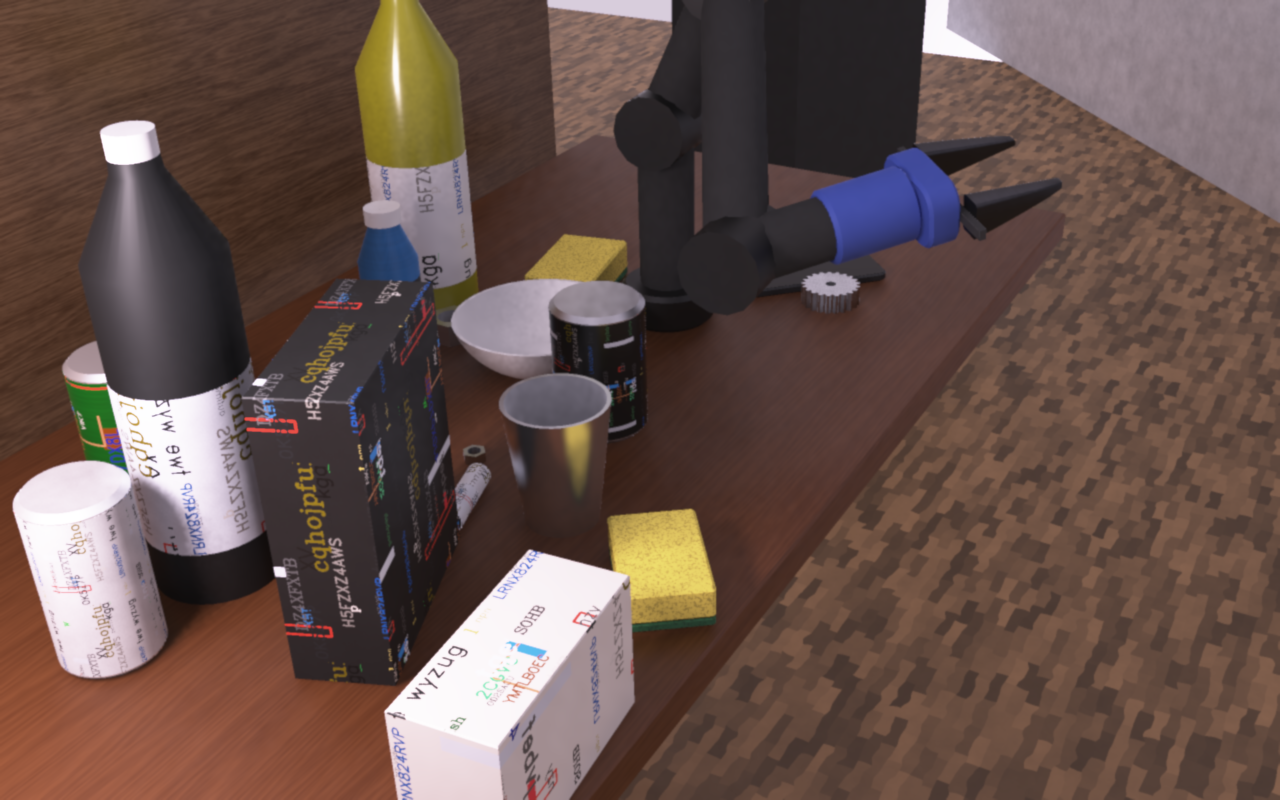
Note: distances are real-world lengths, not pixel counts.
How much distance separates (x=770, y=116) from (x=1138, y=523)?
116.9 centimetres

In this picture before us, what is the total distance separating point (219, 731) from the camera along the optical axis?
799mm

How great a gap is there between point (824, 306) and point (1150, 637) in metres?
1.337

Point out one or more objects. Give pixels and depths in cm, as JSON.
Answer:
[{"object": "box", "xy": [520, 689], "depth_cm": 68.5}, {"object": "cup", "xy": [558, 453], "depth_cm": 91.6}]

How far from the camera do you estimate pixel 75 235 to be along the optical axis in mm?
1166

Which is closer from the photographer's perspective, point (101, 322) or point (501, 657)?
point (501, 657)

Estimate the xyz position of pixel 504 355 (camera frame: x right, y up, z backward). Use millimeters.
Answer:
(-110, 36, -1111)

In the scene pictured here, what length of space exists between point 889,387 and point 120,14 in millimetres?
719

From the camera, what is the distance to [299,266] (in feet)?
4.641

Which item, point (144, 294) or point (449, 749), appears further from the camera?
point (144, 294)

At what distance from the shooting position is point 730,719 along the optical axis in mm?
2153

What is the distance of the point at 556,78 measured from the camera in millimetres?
5261

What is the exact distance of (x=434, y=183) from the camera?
119.1cm

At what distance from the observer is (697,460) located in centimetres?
104.6

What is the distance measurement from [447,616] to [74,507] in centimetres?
23.8

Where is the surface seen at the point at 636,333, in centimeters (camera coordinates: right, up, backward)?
(-0.3, 5.0, -103.6)

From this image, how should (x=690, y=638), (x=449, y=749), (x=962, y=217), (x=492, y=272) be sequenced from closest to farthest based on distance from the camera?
(x=449, y=749) → (x=690, y=638) → (x=962, y=217) → (x=492, y=272)

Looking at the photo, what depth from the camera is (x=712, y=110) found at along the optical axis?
103.4 centimetres
